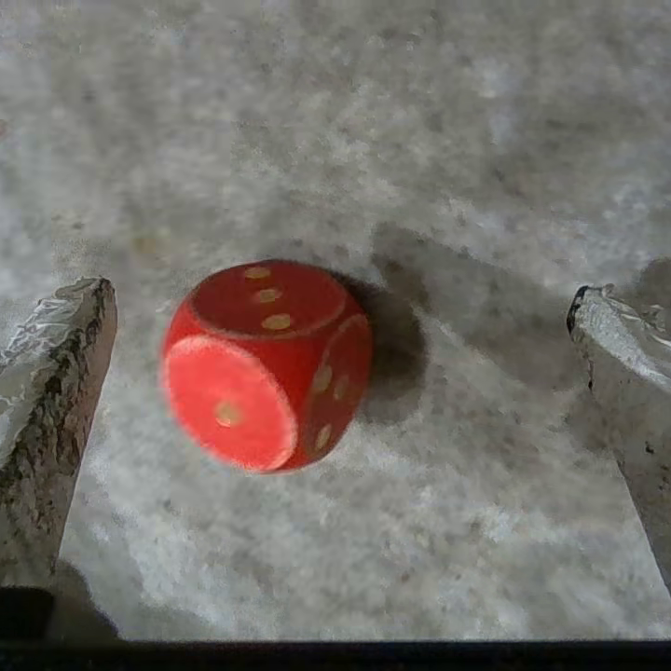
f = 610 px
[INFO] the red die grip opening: 6.3 centimeters.
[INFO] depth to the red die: 15.8 centimeters.
